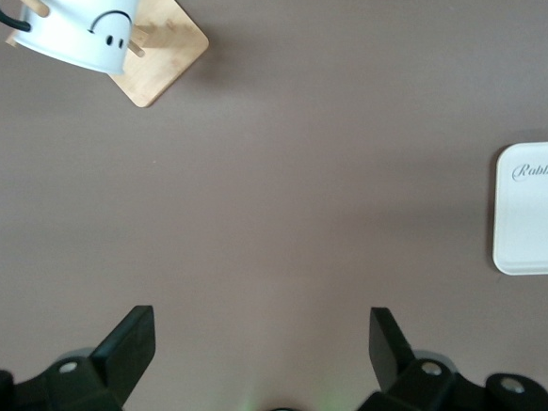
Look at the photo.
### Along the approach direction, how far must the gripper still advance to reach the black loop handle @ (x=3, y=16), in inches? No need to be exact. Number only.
7

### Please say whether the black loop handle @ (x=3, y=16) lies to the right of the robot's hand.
nope

